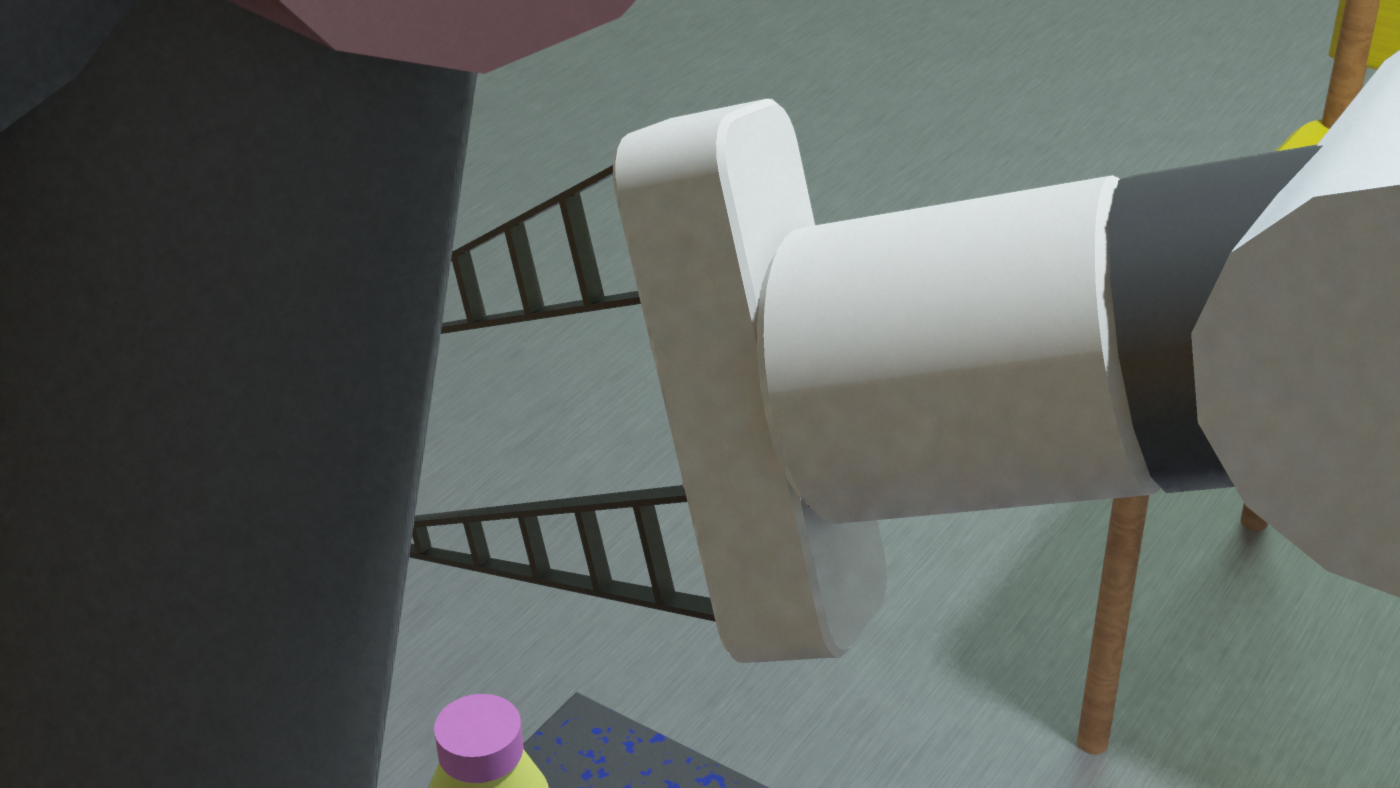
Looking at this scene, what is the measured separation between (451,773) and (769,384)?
28.3 cm

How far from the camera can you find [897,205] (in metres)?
2.419

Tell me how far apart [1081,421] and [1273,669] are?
1.422m

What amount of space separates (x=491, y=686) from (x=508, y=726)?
1.085 m

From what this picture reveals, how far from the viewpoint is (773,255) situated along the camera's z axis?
41.1 centimetres

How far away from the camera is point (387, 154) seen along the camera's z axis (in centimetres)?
21.0

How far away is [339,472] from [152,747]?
0.141 feet

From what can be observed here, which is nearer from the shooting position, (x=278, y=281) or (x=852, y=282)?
(x=278, y=281)

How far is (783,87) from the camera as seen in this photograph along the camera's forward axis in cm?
272.0

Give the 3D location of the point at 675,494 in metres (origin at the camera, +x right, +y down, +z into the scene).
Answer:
(-0.006, 0.025, 0.443)

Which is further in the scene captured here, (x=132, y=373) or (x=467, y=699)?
(x=467, y=699)

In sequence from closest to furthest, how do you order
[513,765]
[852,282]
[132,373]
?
[132,373] < [852,282] < [513,765]

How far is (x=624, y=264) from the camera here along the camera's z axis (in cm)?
230.6

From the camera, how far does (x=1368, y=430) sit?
0.337m

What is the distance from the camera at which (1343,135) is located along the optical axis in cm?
35.4

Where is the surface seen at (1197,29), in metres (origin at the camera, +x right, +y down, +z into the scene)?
(0.797, -0.584, 2.866)

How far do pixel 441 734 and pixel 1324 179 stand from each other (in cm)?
38.9

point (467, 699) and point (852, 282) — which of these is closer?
point (852, 282)

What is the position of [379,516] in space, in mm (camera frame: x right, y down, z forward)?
(-42, 16, 237)

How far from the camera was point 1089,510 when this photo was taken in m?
1.884

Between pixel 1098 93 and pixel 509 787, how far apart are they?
224.4 cm

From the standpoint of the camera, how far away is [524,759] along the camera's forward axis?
63.3 cm

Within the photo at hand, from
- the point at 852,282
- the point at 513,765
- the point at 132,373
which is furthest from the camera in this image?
the point at 513,765
